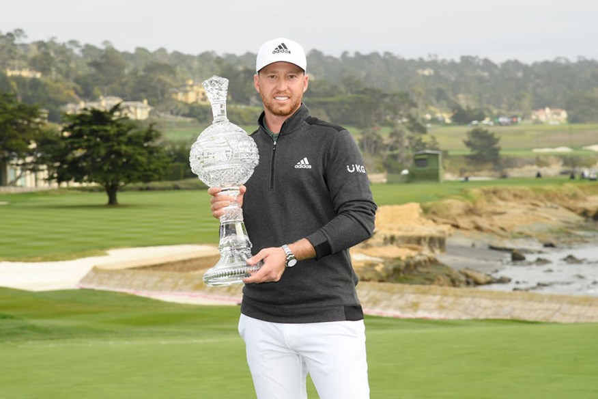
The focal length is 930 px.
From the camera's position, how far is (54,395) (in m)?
7.89

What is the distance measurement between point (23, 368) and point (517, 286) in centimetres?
3256

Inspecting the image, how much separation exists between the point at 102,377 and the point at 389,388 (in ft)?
8.99

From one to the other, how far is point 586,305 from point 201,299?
8.59 m

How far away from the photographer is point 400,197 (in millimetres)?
78875

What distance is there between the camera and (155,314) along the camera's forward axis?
1967cm

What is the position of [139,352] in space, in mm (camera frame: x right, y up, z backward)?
(-1806, -1728, -10578)

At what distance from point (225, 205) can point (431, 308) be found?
15.9 metres

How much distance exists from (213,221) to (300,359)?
50902mm

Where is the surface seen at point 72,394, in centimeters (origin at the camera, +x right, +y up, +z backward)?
(-193, -166, -795)

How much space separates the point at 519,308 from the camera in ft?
62.1

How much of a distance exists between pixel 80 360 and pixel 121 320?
923 centimetres

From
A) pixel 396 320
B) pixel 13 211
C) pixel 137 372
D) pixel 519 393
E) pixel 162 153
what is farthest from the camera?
pixel 162 153

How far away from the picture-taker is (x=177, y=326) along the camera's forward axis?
18.0m

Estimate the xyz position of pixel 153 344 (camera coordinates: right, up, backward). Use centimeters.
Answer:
(-185, -184, -1190)

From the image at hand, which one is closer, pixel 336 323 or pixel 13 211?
pixel 336 323

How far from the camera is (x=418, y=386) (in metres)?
7.95

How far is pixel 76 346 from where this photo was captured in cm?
1195

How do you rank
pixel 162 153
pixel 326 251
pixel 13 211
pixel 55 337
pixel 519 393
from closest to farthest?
pixel 326 251
pixel 519 393
pixel 55 337
pixel 13 211
pixel 162 153

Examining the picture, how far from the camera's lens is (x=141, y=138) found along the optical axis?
71.1 metres

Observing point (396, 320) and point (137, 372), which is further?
point (396, 320)

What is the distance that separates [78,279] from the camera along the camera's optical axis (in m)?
26.2

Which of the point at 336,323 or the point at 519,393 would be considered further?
the point at 519,393
